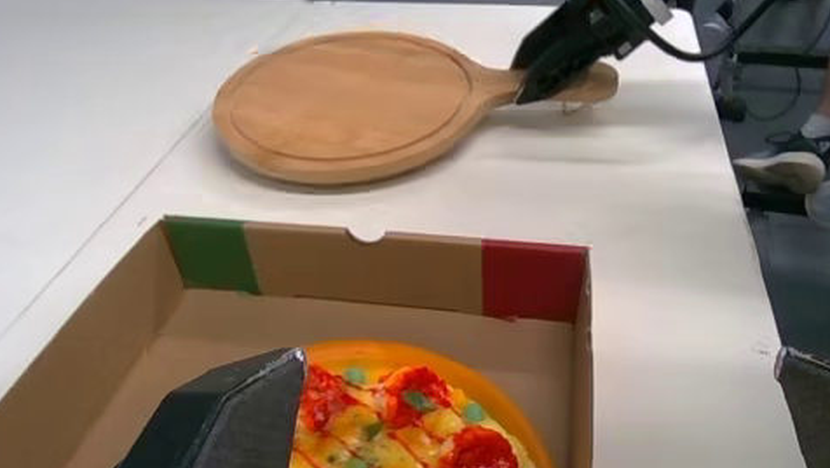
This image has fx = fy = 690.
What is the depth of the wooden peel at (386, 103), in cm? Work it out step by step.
True span ~ 20.9 cm
Opposite edges: (215, 123), (519, 89)
Span in the image = sqrt((519 - 215)**2 + (123 - 89)**2) = 306 px
Distance = focal length * true span / span in the image = 690 * 20.9 / 306 = 47.1 cm
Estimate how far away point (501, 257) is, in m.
0.325
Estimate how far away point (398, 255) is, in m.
0.333
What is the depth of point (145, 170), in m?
0.458
